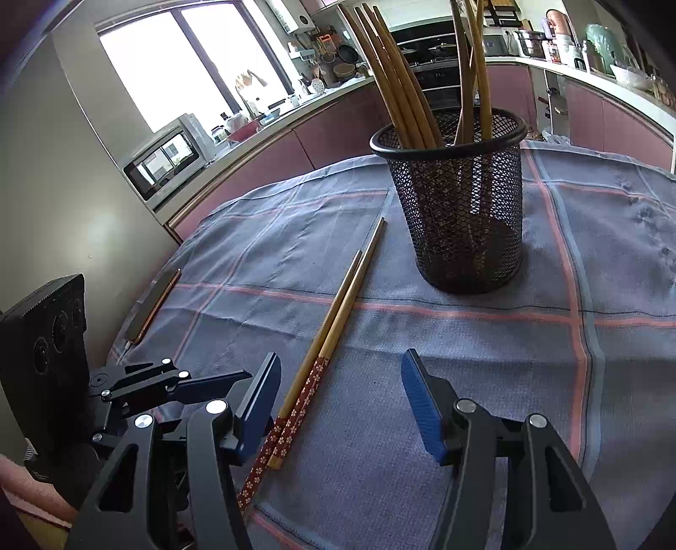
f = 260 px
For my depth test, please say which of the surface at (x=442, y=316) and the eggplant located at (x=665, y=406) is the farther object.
not found

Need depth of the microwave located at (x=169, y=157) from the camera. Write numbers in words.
seven hundred one millimetres

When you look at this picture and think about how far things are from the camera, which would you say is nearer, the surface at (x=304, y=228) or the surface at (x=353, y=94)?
the surface at (x=304, y=228)

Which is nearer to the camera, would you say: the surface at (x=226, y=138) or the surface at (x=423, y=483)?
the surface at (x=423, y=483)

